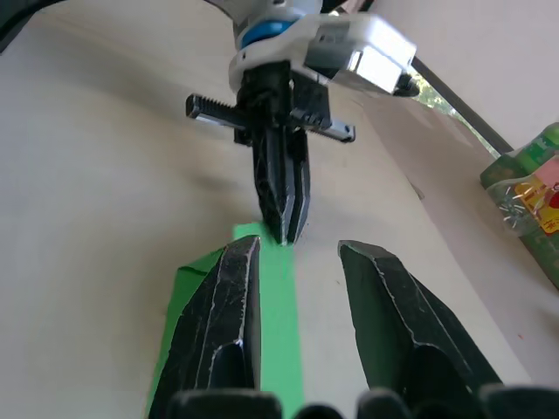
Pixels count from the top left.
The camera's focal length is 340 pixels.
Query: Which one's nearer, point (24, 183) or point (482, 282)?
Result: Point (24, 183)
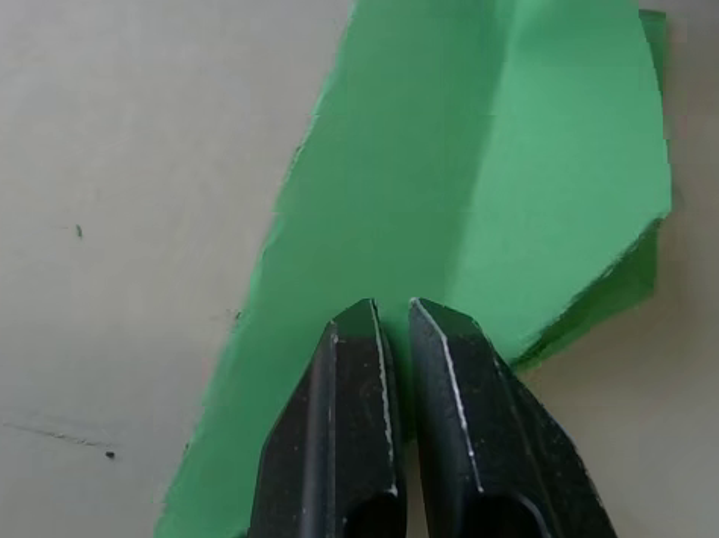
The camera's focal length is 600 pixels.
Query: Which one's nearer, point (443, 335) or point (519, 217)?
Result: Point (443, 335)
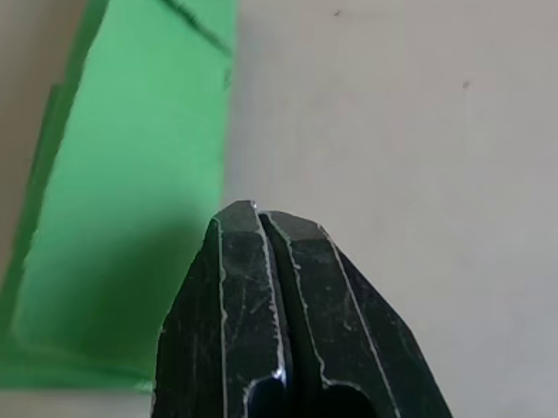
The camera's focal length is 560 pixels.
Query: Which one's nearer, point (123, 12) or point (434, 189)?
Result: Point (123, 12)
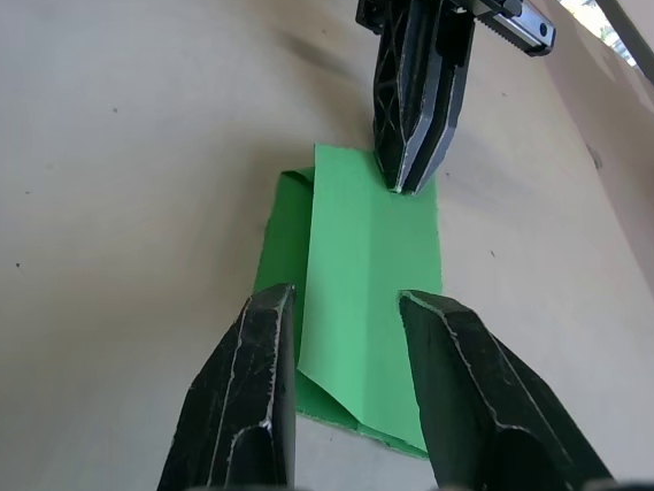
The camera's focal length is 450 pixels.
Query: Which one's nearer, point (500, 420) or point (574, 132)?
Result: Point (500, 420)
